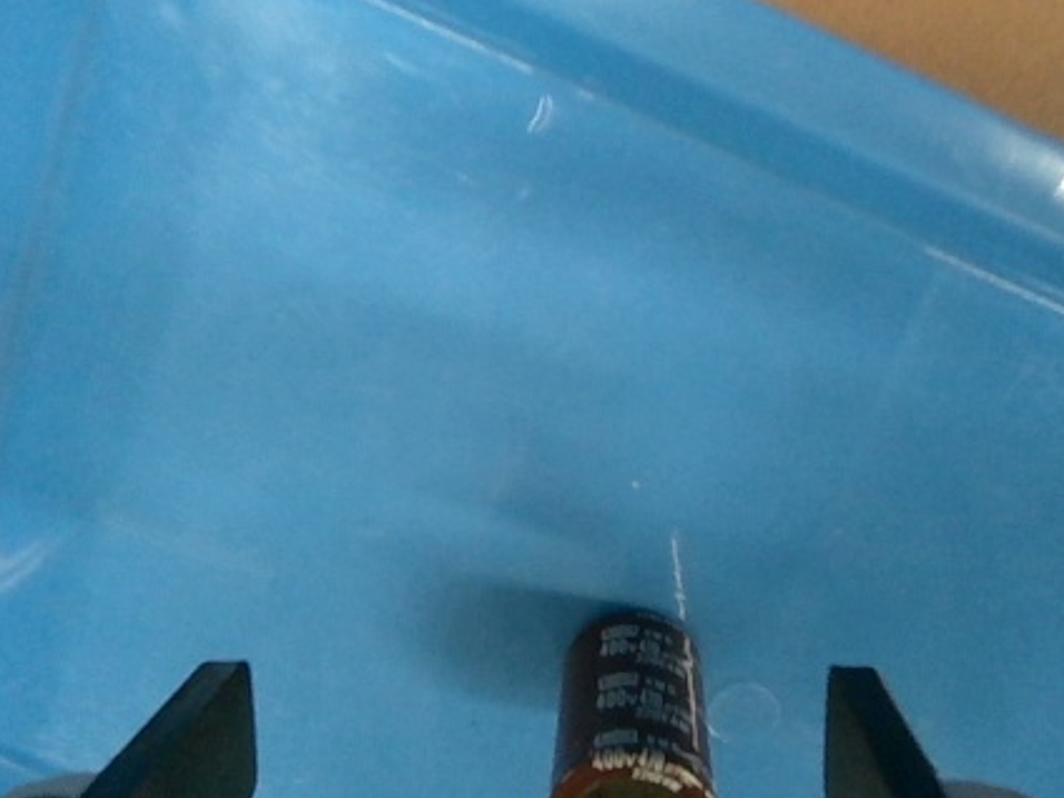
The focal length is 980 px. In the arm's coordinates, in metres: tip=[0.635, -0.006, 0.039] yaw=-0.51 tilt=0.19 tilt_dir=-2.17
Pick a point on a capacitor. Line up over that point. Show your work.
Capacitor: at (638, 749)
Spot straight below the gripper: (554, 588)
Offset right in the picture ~ 0.018 m
Offset up in the picture ~ -0.007 m
Picture right, in the arm's axes = (cos(yaw), sin(yaw)) = (cos(-0.51), sin(-0.51)) = (0.873, -0.488)
Picture up, in the arm's axes = (-sin(yaw), cos(yaw)) = (0.488, 0.873)
Move = offset right * picture right + offset up * picture up = 0.018 * (0.873, -0.488) + (-0.007) * (0.488, 0.873) = (0.012, -0.015) m
New position = tip + move = (0.635, -0.006) + (0.012, -0.015) = (0.647, -0.021) m
Length of the move = sqrt(0.012**2 + (-0.015)**2) = 0.019 m
Lined up already (within 0.02 m)? 0.019 < 0.02, so yes
